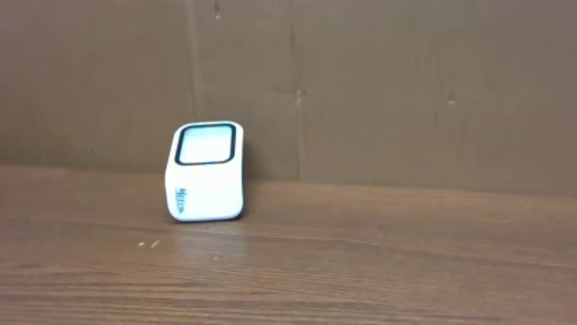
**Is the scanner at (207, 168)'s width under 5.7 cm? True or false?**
false

